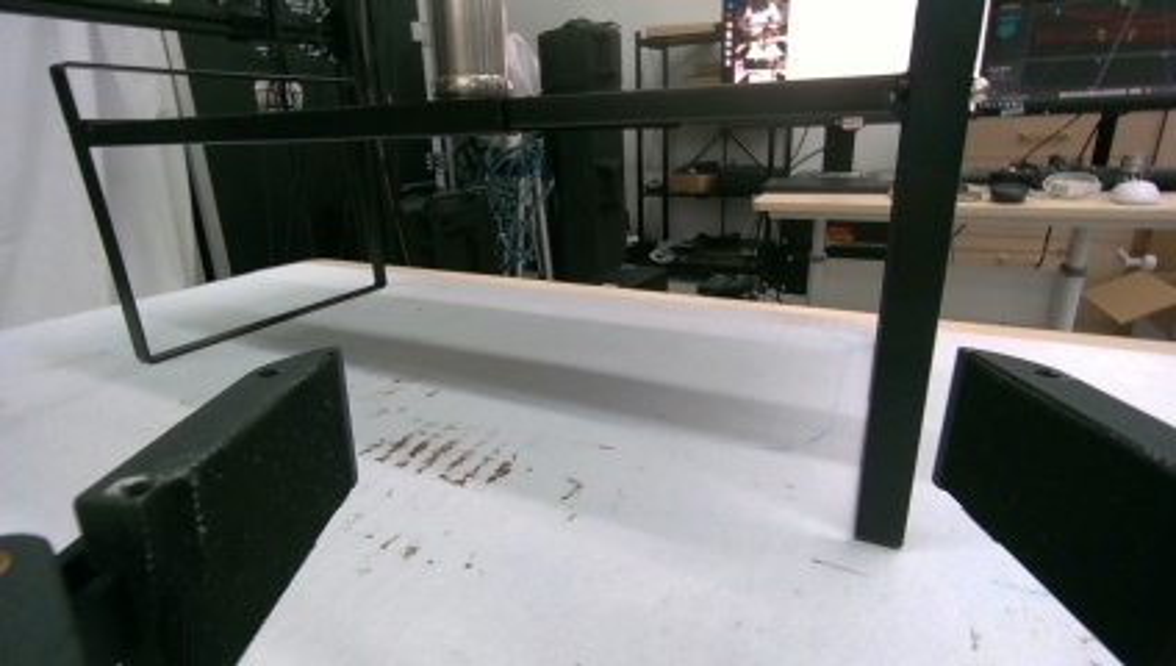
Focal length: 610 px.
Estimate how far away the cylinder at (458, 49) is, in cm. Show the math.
Actual size ≈ 3.5 cm
Edge pixels: (434, 49), (503, 49)
Size in pixels = 503 - 434 = 69 px
Distance from the camera = focal length · actual size / size in pixels = 610 · 3.5 / 69 = 30.9 cm
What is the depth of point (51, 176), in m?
1.443
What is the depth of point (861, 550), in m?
0.198
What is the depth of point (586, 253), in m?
2.543
